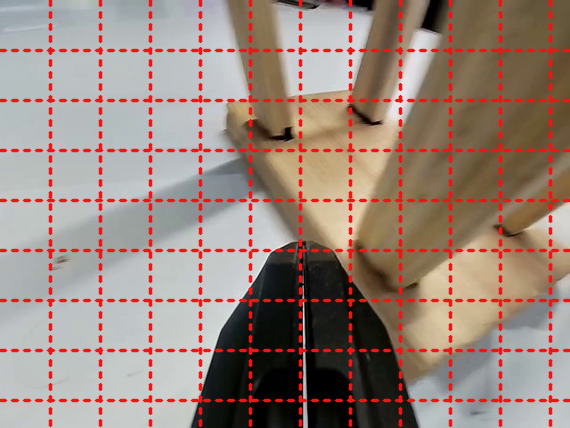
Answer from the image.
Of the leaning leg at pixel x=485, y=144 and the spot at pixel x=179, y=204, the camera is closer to the leaning leg at pixel x=485, y=144.
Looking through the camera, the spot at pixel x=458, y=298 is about 5.3 inches away.
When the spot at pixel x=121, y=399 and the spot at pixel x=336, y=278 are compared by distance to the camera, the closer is the spot at pixel x=336, y=278.
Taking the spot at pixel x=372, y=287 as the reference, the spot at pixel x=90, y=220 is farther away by 1.2 inches.
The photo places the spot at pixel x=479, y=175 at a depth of 3.1 inches.
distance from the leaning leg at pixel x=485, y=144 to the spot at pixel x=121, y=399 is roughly 6.1 inches
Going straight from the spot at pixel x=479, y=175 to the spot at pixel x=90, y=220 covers 7.6 inches.
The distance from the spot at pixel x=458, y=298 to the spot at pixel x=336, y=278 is 3.8 inches.
